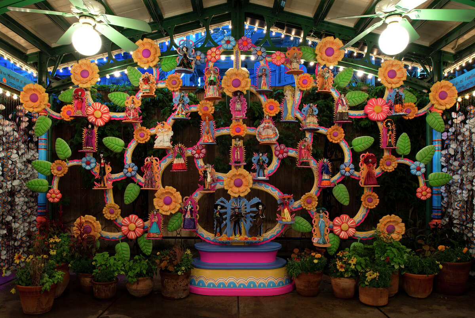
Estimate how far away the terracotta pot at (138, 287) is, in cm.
494.1
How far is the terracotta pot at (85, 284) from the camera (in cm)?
513.7
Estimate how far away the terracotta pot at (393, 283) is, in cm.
506.2
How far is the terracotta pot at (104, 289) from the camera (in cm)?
487.9
